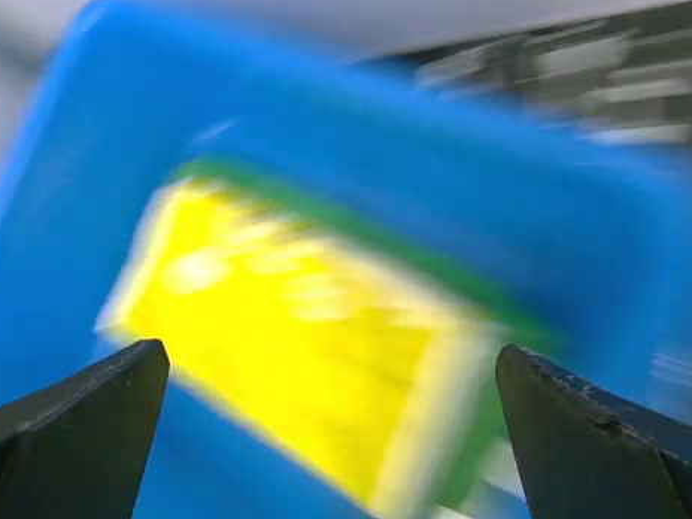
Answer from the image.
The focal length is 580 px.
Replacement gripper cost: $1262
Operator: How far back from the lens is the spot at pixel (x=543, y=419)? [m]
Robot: 0.117 m
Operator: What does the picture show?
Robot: A blurry close view of a yellow rectangular item with green and white edges on a blue surface, with two black gripper fingers in front.
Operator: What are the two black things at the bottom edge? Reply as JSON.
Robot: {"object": "gripper fingers"}
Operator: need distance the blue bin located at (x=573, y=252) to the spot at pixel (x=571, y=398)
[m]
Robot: 0.194 m
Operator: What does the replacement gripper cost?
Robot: $1262
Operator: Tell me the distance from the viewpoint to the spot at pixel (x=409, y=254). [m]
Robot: 0.362 m
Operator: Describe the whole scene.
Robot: Two black gripper fingers reach in from the bottom corners over a blurred blue area that looks like a bin or tray. A bright yellow rectangular item with white and green edges lies in it. A dark patch with pale grey shapes is visible at the top right.
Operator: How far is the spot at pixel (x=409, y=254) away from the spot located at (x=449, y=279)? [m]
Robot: 0.032 m
